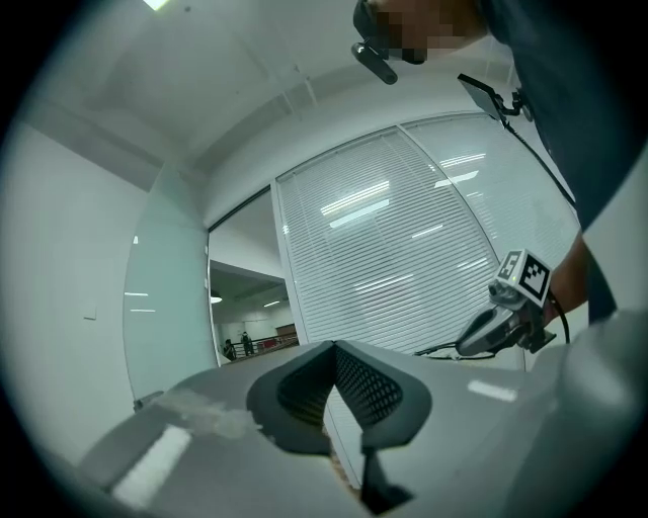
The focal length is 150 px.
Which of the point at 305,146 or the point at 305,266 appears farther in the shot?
the point at 305,146

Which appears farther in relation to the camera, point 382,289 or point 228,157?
point 228,157

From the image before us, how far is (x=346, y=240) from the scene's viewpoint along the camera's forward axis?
84.7 centimetres

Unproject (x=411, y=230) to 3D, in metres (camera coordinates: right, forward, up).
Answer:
(0.457, 0.748, 0.166)

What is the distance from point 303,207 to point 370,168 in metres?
0.53

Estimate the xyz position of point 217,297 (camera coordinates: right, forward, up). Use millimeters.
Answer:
(-2312, 2789, -783)

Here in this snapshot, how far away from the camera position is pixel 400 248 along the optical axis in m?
0.75

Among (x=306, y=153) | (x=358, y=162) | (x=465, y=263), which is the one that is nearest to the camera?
(x=465, y=263)

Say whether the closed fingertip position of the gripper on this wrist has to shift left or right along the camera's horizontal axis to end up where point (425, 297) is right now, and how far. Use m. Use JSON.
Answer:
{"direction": "right", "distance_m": 0.471}

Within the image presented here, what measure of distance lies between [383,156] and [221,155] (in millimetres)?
2047

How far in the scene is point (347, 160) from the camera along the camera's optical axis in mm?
997

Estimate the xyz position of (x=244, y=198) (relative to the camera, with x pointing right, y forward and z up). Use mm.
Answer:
(-724, 1202, 553)

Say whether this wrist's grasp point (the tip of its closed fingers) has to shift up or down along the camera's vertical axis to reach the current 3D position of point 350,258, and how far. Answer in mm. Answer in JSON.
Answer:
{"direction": "up", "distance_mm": 67}

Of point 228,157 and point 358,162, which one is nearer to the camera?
point 358,162

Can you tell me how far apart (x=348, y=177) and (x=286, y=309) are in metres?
3.83

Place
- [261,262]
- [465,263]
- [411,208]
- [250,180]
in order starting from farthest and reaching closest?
1. [261,262]
2. [250,180]
3. [411,208]
4. [465,263]

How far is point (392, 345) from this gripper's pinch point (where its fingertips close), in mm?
709

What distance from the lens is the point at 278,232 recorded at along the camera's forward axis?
97.8 cm

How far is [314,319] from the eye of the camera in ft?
2.57

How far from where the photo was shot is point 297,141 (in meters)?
1.19

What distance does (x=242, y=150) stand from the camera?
1.53 metres

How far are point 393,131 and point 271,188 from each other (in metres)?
1.07

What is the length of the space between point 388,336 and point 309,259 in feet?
1.93

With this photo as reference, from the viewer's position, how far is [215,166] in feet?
5.43

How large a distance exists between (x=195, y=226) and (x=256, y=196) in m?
0.68

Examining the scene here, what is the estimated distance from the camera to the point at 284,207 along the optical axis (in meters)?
1.05

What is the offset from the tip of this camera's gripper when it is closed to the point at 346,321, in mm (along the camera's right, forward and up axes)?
(95, 627, -251)
